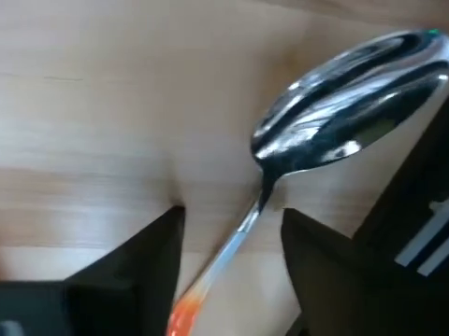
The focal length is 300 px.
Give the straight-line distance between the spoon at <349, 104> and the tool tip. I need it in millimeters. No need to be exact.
55
